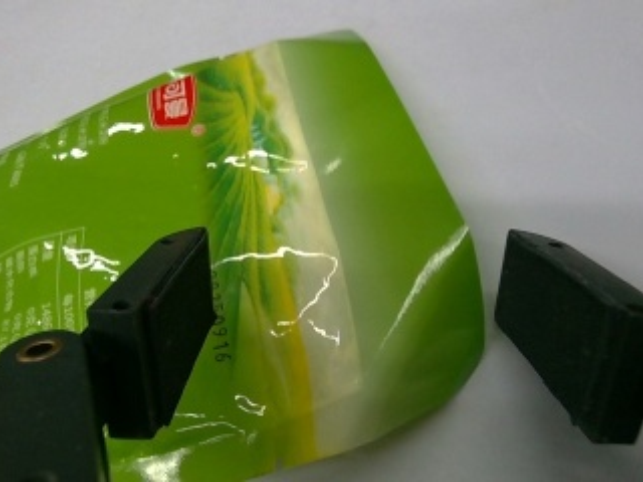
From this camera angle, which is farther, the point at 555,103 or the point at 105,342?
the point at 555,103

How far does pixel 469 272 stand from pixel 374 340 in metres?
0.027

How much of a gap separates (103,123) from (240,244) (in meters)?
0.070

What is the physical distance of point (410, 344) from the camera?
0.305 ft

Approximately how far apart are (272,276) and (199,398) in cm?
3.5

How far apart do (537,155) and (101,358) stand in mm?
140

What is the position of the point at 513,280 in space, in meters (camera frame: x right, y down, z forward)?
(0.040, 0.008, 0.092)

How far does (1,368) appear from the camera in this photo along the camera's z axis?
2.32 inches

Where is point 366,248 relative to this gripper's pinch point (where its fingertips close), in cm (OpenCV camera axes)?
(0.3, -0.7, -1.4)

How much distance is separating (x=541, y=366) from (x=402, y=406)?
29 millimetres

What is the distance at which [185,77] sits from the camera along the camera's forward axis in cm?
15.0

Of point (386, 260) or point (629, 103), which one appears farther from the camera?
point (629, 103)

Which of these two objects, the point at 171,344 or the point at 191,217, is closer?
the point at 171,344

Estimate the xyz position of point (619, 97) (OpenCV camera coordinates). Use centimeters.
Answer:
(10.0, -4.8, 14.7)

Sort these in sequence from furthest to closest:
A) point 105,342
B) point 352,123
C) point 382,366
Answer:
point 352,123, point 382,366, point 105,342

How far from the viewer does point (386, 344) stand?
3.62 inches

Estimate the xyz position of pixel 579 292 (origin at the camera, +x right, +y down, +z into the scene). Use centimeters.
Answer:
(4.3, 0.9, 7.3)

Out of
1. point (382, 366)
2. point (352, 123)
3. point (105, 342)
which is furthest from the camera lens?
point (352, 123)

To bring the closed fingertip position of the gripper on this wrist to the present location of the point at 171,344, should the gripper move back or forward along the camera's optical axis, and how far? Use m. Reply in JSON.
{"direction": "back", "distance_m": 0.037}

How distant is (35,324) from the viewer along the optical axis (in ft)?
0.391

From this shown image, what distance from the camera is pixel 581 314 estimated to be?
73mm

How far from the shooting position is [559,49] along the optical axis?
0.163 meters

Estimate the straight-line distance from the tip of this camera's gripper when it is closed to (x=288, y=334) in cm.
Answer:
2.2

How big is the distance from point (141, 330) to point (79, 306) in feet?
0.158

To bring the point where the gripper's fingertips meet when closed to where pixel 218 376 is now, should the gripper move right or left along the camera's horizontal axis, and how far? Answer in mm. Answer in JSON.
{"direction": "left", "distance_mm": 32}

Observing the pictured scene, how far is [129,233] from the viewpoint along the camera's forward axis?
0.125 m

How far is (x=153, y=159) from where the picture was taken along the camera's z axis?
13.8 cm
